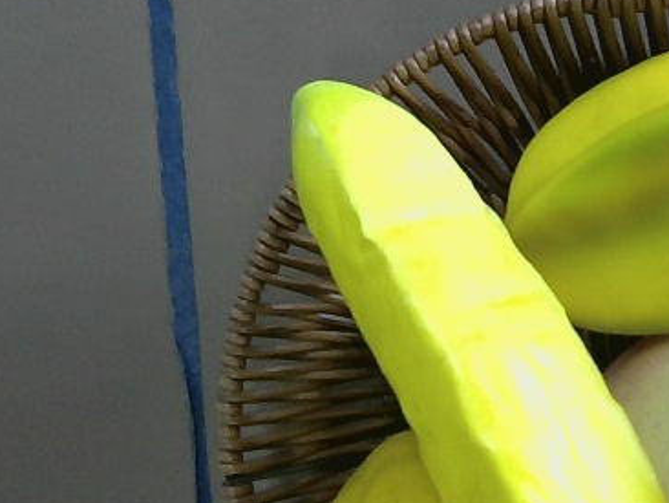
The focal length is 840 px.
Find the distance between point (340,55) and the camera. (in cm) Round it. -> 28 cm
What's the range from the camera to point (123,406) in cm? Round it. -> 31 cm
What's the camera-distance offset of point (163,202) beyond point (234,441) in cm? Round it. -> 6 cm
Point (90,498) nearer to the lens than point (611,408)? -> No
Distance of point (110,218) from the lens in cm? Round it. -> 31 cm
